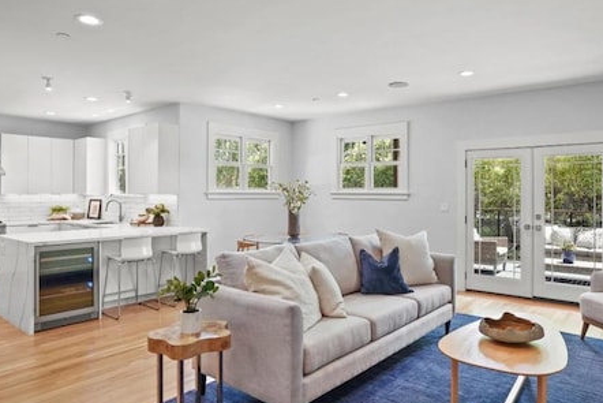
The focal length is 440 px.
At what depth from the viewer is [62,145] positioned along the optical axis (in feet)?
26.9

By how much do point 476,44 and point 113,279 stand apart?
4.57m

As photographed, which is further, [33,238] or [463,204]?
[463,204]

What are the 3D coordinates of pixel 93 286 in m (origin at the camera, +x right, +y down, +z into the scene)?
(-2.15, 0.88, 4.89)

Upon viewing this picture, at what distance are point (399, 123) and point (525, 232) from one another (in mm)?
2364

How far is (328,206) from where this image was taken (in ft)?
24.4

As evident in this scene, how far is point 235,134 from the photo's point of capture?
23.3 feet

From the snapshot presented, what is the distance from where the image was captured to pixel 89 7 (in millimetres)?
3175

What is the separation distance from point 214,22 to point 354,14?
1062mm

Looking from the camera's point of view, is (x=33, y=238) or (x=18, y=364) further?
(x=33, y=238)

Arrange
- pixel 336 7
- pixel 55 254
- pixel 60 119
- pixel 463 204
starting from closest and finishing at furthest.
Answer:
1. pixel 336 7
2. pixel 55 254
3. pixel 463 204
4. pixel 60 119

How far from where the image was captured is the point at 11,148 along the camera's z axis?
772 centimetres

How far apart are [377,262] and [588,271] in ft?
9.44

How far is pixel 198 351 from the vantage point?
229 cm

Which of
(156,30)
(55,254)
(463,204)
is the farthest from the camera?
(463,204)

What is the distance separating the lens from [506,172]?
5448mm

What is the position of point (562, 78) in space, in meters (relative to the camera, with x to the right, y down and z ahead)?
(2.91, -1.37, 4.65)

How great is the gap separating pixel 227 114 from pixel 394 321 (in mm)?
4711

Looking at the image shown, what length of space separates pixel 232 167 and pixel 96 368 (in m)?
4.05

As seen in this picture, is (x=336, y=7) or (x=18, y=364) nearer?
(x=336, y=7)

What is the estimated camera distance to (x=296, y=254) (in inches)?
134

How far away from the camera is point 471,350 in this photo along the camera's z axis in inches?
97.2

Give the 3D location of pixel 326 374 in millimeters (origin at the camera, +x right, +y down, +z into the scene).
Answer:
(157, 1018, 2633)
